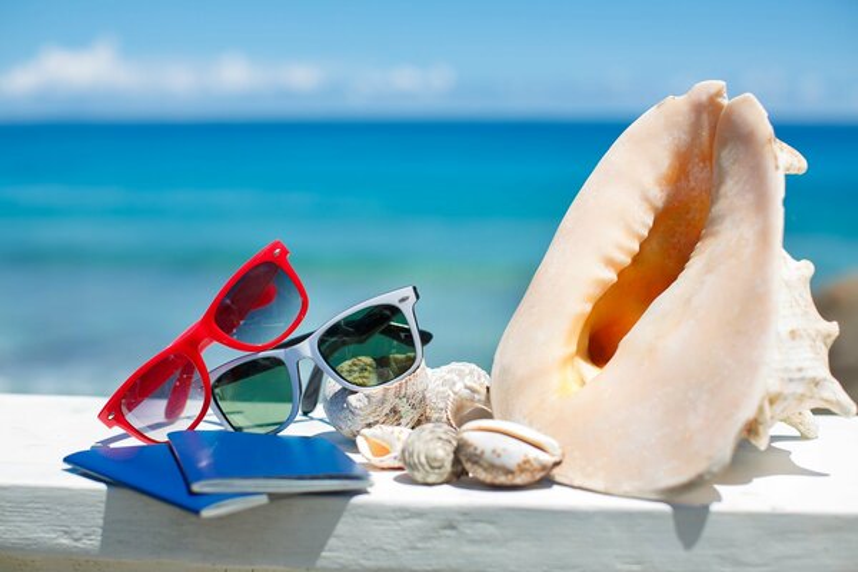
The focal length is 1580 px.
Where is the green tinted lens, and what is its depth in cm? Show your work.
Position in the image: (369, 346)
Edges: (319, 352), (413, 341)
Size in the image = sqrt((413 - 319)^2 + (352 - 341)^2) = 95 px
Physical size: about 5.2 cm
Distance = focal length * physical size / size in the image = 1580 * 5.2 / 95 = 86.5 cm
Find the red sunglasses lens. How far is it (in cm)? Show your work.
Position in the image: (259, 306)
Edges: (223, 332), (292, 280)
Size in the image = sqrt((292 - 223)^2 + (332 - 280)^2) = 86 px
Physical size: about 4.8 cm
Distance = focal length * physical size / size in the image = 1580 * 4.8 / 86 = 88.2 cm
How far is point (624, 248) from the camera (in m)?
0.831
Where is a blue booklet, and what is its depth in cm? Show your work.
Position in the image: (156, 478)
Edges: (69, 455), (263, 504)
Size in the image = sqrt((263 - 69)^2 + (504 - 455)^2) = 200 px
Physical size: about 9.8 cm
Distance = focal length * physical size / size in the image = 1580 * 9.8 / 200 = 77.4 cm
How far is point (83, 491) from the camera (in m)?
0.772
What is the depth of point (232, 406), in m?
0.876
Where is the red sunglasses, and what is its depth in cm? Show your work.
Position in the image: (225, 323)
Edges: (125, 429), (292, 269)
Size in the image = sqrt((292 - 125)^2 + (429 - 269)^2) = 231 px
Physical size: about 12.8 cm
Distance = focal length * physical size / size in the image = 1580 * 12.8 / 231 = 87.5 cm
